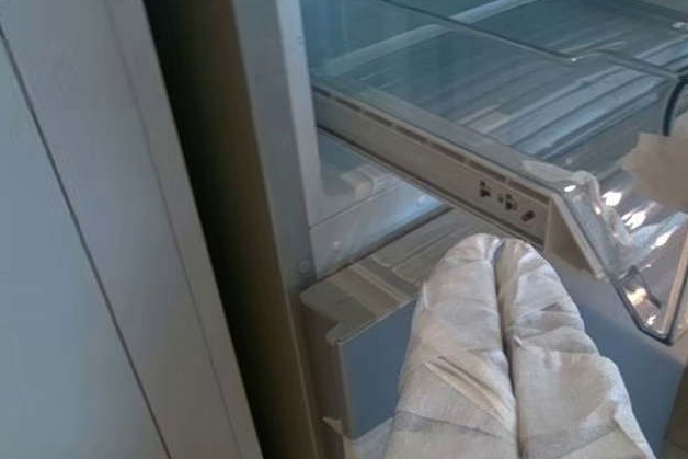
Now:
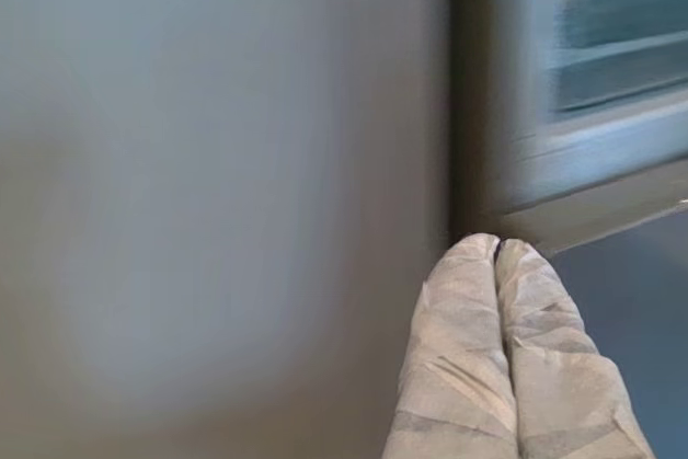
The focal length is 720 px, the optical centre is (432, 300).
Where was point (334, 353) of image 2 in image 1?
out of view
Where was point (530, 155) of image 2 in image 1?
[316, 215]
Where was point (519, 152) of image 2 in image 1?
[302, 215]
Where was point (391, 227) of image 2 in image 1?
[165, 326]
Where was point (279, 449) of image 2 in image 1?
out of view
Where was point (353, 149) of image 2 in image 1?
[92, 253]
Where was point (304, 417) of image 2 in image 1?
out of view
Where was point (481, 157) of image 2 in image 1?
[258, 229]
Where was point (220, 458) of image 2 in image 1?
out of view
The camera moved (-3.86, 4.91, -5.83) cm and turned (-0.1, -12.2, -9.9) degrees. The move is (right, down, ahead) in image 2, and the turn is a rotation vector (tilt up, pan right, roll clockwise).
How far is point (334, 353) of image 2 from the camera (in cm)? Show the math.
Match in image 1: out of view, so can't triangulate
Estimated depth ≈ 57.1 cm
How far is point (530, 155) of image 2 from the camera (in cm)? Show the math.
Match in image 1: (316, 215)
Lens distortion: small
With the camera's turn undone = (316, 215) rotated by (0.1, 12.2, 9.9) degrees = (486, 209)
Parallax in y = 209 − 155 = 54 px
Pixels from centre = 209 − 300 = -91 px
Depth = (focal length × move down − pixels from centre × move ahead) ÷ parallax = (720 × 4.91 − (-91) × (-5.83)) ÷ 54 = (3535.2 − 530.53) ÷ 54 = 3004.67 ÷ 54 = 55.6 cm
